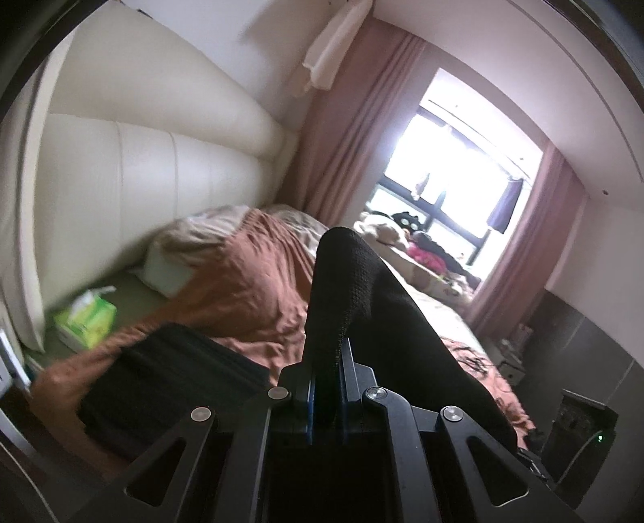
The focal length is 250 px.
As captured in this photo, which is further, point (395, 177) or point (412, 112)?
point (395, 177)

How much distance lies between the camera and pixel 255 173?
1164 mm

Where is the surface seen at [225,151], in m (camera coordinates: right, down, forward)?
(-0.364, -0.421, 0.820)

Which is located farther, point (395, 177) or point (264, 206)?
point (395, 177)

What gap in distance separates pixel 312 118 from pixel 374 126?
1.301 ft

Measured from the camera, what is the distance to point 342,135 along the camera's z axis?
1435mm

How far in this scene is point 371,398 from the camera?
0.072 m

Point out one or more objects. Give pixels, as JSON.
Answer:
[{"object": "green tissue box", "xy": [85, 322]}]

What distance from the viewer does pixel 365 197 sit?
5.192 feet

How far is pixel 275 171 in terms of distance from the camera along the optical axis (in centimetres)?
145.9

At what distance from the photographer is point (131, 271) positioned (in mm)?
528

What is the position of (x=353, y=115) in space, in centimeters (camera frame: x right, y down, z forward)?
(19.9, -94.4, 138.8)

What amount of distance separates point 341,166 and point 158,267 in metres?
1.257

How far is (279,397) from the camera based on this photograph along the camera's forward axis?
7.3cm

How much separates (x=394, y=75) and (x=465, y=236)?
1.950 m

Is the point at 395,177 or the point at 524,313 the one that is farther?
the point at 395,177

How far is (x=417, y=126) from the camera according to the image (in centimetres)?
212.4

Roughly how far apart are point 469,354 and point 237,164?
1.464 m
